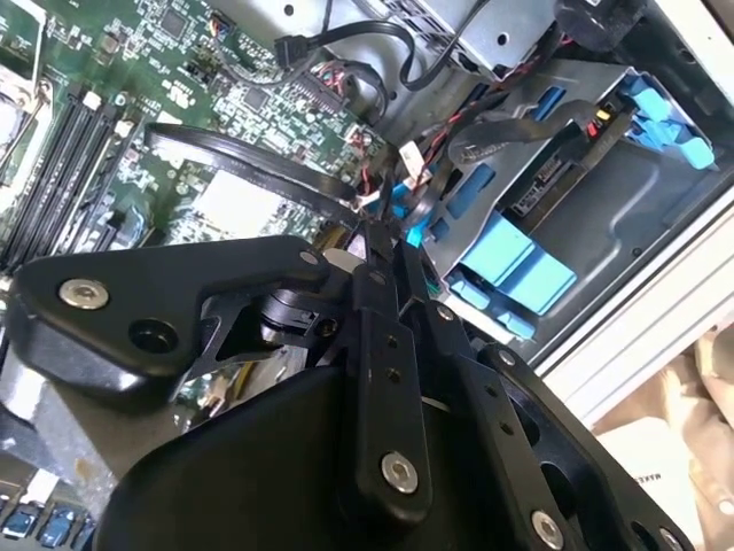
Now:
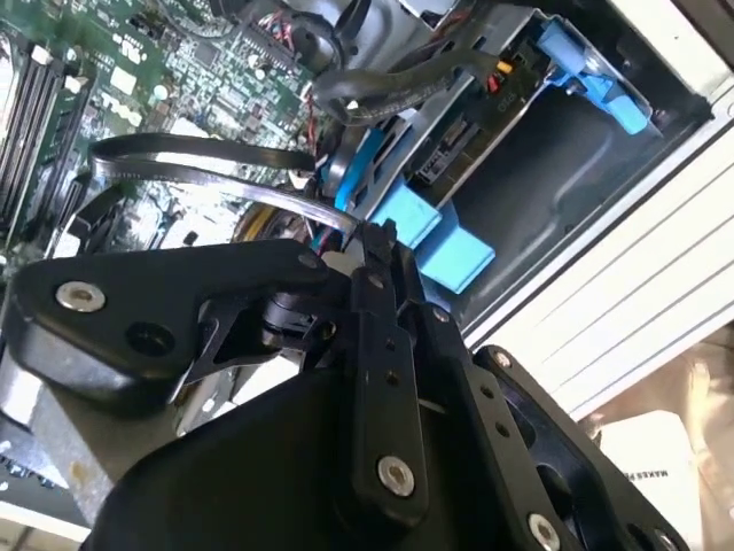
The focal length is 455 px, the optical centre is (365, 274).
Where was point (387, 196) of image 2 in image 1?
[485, 229]
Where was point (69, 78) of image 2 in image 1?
[120, 123]
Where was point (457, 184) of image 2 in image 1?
[546, 215]
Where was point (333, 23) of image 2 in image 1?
[378, 72]
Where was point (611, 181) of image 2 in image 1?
[671, 209]
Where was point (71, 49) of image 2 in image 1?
[120, 95]
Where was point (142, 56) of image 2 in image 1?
[191, 101]
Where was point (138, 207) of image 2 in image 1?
hidden
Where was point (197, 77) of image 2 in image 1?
[244, 120]
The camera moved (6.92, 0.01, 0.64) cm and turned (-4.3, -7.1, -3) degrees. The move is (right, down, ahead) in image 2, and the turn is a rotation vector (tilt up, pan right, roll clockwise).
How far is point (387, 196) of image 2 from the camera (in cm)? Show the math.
Same point in image 1: (485, 229)
Lens distortion: small
With the camera's turn undone = (485, 229) rotated by (4.3, 7.1, 3) degrees = (553, 200)
Disparity in x = 553 - 387 = 166 px
Pixels from centre = 553 - 365 = 188 px
Depth = (focal length × move right - pixels from centre × move ahead) / disparity = (455 × 6.92 - 188 × 0.64) / 166 = (3148.6 - 120.32) / 166 = 3028.28 / 166 = 18.2 cm
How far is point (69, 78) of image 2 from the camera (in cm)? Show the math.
Same point in image 1: (120, 123)
Lens distortion: small
With the camera's turn undone = (120, 123) rotated by (4.3, 7.1, 3) degrees = (191, 83)
Disparity in x = 191 - 69 = 122 px
Pixels from centre = 191 - 365 = -174 px
Depth = (focal length × move right - pixels from centre × move ahead) / disparity = (455 × 6.92 - (-174) × 0.64) / 122 = (3148.6 - (-111.36)) / 122 = 3259.96 / 122 = 26.7 cm
